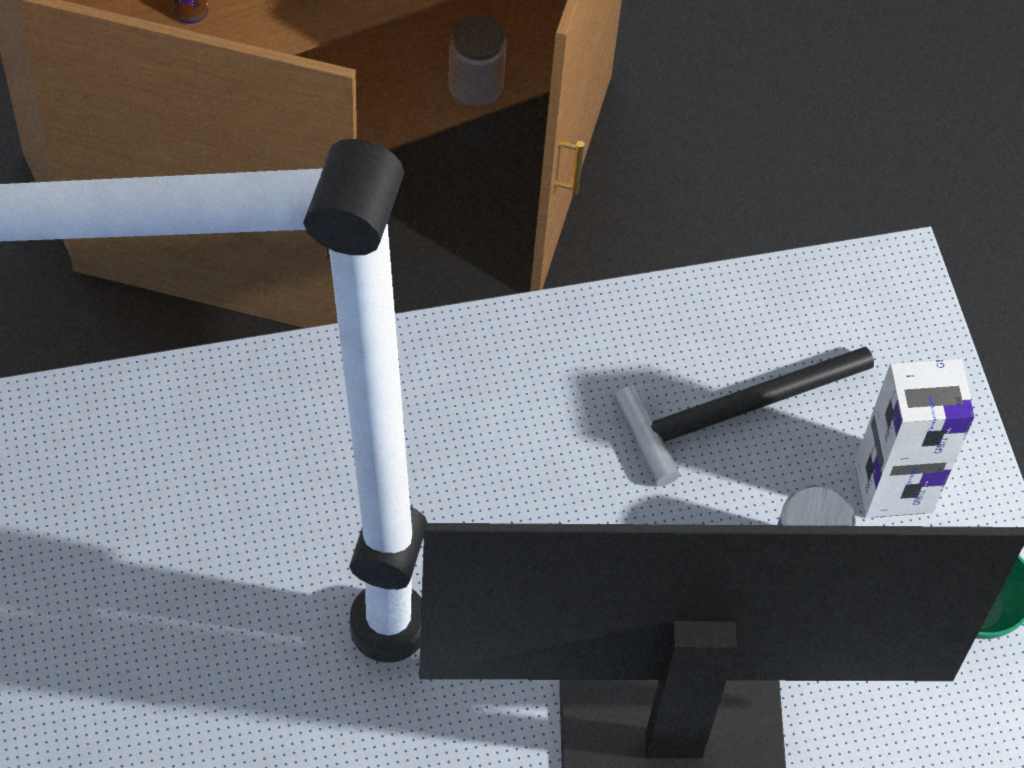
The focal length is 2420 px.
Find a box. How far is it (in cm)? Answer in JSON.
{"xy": [913, 437], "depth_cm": 236.6}
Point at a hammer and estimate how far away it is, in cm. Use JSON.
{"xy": [725, 408], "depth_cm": 254.6}
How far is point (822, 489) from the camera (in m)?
2.405
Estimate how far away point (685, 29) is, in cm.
390.4
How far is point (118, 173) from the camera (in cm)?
335.4
